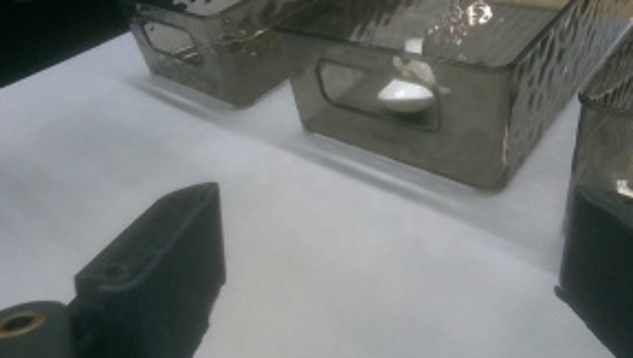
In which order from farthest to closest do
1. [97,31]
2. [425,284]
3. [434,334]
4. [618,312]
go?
[97,31] > [425,284] > [434,334] > [618,312]

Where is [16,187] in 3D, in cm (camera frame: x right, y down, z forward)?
(-21.5, 0.6, 35.8)

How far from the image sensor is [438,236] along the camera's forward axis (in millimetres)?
242

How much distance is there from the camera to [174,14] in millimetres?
362

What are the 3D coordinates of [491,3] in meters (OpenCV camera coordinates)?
(0.167, -0.168, 0.444)

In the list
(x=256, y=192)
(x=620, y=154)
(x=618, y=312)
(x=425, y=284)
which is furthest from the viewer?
(x=256, y=192)

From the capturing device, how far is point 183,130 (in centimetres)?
37.4

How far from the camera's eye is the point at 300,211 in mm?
277

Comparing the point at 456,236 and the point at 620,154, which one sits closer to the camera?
the point at 620,154

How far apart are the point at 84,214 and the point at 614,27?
1.293 feet

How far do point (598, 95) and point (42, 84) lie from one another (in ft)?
1.635

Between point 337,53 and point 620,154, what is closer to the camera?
point 620,154

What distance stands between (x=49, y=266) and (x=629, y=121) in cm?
30.1

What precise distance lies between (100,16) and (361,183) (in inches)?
19.05

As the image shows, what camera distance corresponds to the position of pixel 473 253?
229mm

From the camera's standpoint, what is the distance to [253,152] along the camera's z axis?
333mm

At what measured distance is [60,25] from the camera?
58.6 cm

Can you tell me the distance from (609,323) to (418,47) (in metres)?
0.321

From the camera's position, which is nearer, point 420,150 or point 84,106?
point 420,150

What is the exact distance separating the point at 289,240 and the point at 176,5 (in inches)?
12.22

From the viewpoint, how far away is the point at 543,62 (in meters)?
0.242

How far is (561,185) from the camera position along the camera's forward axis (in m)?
0.251

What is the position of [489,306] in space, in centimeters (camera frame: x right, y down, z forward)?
(7.6, 5.6, 20.5)
